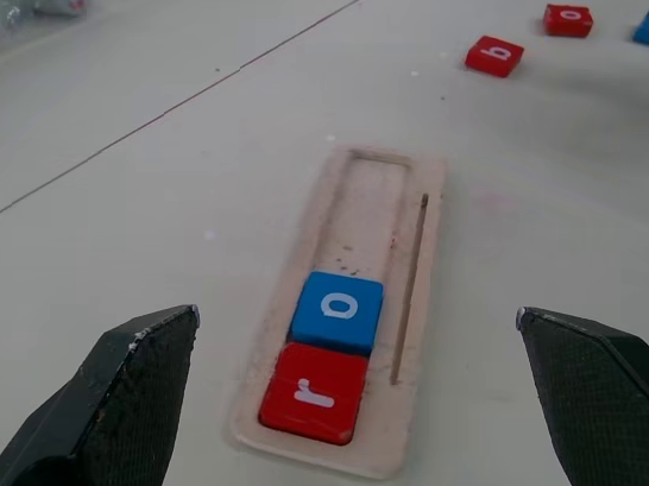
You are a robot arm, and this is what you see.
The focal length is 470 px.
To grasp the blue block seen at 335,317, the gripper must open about 3 centimeters.
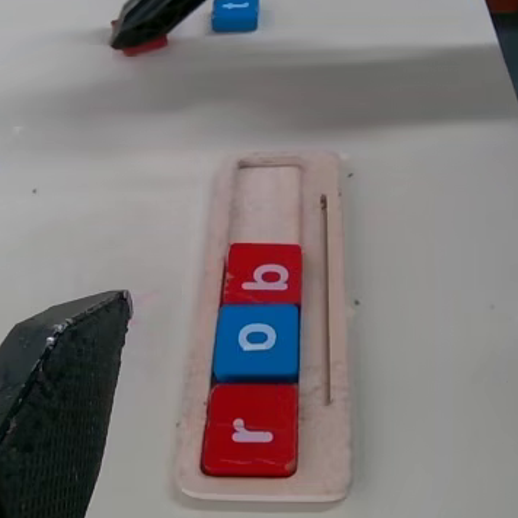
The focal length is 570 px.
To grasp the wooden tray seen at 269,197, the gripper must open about 6 centimeters.
